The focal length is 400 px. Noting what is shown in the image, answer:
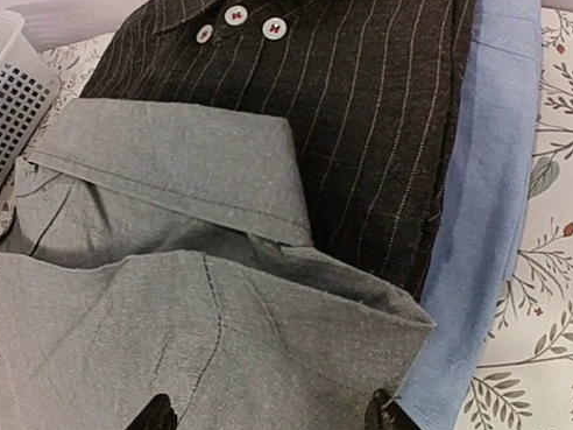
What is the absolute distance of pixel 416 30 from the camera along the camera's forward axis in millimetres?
141

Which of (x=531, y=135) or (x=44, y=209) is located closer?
(x=531, y=135)

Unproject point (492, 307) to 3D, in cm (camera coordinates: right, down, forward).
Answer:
(8.5, 3.8, 14.6)

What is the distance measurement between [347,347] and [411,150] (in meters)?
0.067

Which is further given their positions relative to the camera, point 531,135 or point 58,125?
point 58,125

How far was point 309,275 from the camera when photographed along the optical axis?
118 mm

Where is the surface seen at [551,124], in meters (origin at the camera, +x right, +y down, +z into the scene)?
(0.151, -0.050, 0.187)

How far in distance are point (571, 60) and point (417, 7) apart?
5.15 inches

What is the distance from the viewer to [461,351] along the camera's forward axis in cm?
14.6

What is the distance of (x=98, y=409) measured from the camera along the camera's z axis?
6.69 inches

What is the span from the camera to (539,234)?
0.571 ft

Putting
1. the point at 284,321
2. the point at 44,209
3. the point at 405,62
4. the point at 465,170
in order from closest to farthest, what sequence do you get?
the point at 284,321 < the point at 405,62 < the point at 465,170 < the point at 44,209

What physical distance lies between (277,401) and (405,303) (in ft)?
0.172

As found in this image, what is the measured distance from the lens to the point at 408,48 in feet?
0.462

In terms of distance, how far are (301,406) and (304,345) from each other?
0.071 feet

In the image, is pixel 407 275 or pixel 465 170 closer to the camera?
pixel 407 275

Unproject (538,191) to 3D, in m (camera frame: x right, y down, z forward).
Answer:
(0.133, -0.012, 0.181)

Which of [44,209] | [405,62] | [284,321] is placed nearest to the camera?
[284,321]

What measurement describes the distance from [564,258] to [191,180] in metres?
0.179

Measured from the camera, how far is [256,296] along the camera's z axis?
0.121 meters

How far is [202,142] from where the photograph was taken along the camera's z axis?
142mm

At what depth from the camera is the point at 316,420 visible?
115 mm

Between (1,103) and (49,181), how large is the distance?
27.7 centimetres
